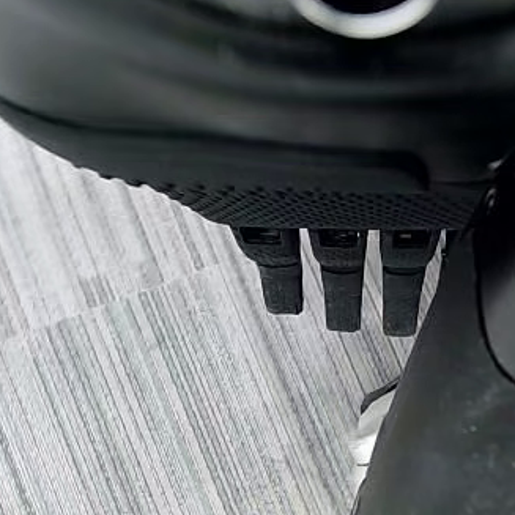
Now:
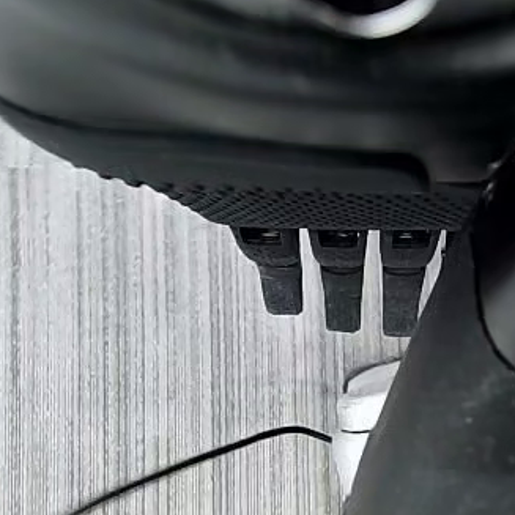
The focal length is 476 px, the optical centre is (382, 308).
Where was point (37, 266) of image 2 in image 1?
[23, 437]
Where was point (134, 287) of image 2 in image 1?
[114, 421]
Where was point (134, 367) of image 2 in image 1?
[141, 489]
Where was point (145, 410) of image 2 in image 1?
out of view
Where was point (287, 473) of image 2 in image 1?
out of view
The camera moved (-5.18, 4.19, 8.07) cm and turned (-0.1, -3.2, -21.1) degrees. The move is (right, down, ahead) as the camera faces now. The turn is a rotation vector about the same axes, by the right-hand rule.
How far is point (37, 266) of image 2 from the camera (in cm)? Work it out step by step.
Same point in image 1: (23, 437)
Lens distortion: small
Corrected for the turn = (23, 437) rotated by (0.1, 3.2, 21.1) degrees = (42, 303)
Shift in y = 303 − 266 = 37 px
Pixels from centre = 303 − 308 = -5 px
Depth = (focal length × move down − pixels from centre × move ahead) ÷ shift = (476 × 4.19 − (-5) × 8.07) ÷ 37 = (1994.44 − (-40.35)) ÷ 37 = 2034.79 ÷ 37 = 55.0 cm
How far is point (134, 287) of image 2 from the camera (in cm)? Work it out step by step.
Same point in image 1: (114, 421)
Lens distortion: small
Corrected for the turn = (114, 421) rotated by (0.1, 3.2, 21.1) degrees = (126, 321)
Shift in y = 321 − 287 = 34 px
Pixels from centre = 321 − 308 = 13 px
Depth = (focal length × move down − pixels from centre × move ahead) ÷ shift = (476 × 4.19 − 13 × 8.07) ÷ 34 = (1994.44 − 104.91) ÷ 34 = 1889.53 ÷ 34 = 55.6 cm
